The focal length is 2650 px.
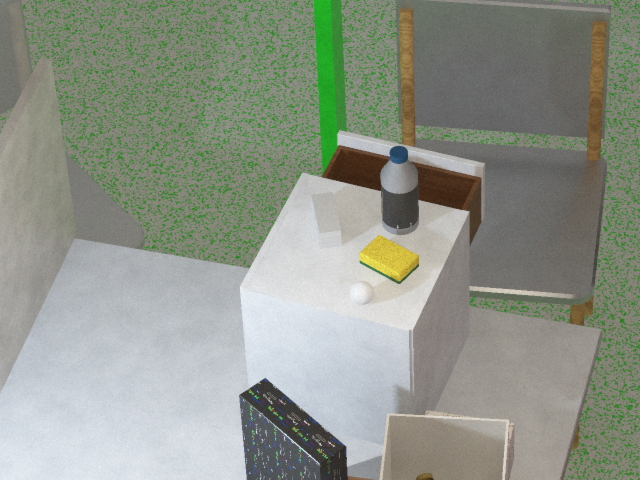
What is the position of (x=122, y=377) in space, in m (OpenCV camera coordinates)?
(-0.347, 0.242, 4.658)

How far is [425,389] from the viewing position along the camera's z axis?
4474 mm

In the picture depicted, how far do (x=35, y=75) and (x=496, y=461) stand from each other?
103.8 centimetres

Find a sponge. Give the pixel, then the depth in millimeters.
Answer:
[389, 259], 4374 millimeters

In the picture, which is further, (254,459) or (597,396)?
(597,396)

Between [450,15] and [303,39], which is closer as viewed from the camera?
[450,15]

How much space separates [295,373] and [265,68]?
1.969 metres

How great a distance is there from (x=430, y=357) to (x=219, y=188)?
1677mm

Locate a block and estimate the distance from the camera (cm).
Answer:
[326,220], 442.8 cm

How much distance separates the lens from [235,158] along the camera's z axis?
6.119 meters

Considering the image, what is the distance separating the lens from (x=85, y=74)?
634.7 centimetres

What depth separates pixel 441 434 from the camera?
4.365 m

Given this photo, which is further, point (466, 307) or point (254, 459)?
point (466, 307)

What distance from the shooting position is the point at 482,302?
5764 millimetres

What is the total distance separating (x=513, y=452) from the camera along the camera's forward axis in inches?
175.95

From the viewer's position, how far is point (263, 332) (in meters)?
4.431

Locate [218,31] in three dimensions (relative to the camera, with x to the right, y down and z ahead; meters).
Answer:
(-0.247, -0.507, 6.440)

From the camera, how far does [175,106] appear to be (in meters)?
6.254

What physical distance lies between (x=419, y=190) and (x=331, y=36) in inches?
25.66
